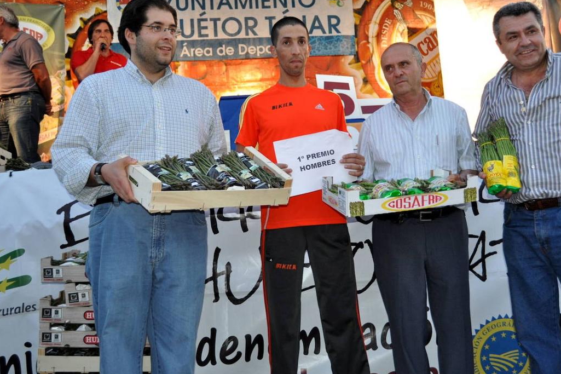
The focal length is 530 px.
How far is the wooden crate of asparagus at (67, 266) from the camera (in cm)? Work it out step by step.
Edges: (40, 266), (86, 266)
Physical size ≈ 26.1 cm
Size in pixels = 86 − 40 = 46 px
Depth = focal length × physical size / size in pixels = 530 × 26.1 / 46 = 300.7 cm
